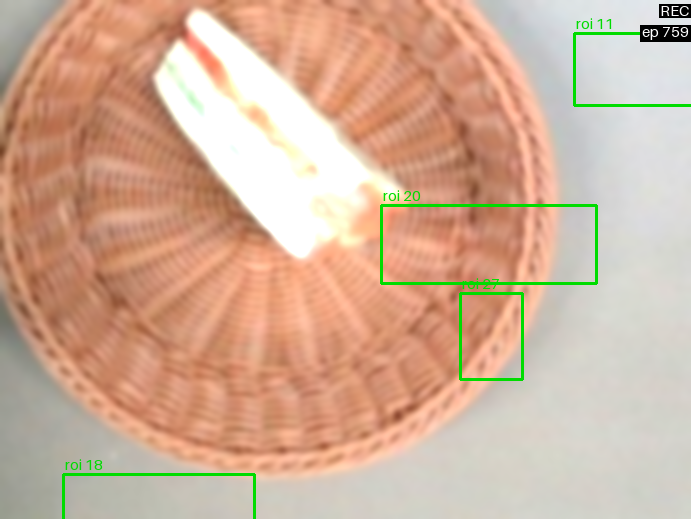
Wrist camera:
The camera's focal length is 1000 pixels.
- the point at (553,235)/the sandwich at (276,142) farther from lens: point at (553,235)
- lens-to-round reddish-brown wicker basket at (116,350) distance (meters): 0.56
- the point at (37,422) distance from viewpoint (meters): 0.61
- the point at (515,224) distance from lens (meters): 0.52
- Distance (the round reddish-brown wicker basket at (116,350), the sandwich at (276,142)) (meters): 0.18
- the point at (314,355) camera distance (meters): 0.58
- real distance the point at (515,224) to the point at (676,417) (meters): 0.18
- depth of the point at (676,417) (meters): 0.61
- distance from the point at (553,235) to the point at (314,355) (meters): 0.15
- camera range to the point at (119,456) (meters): 0.61
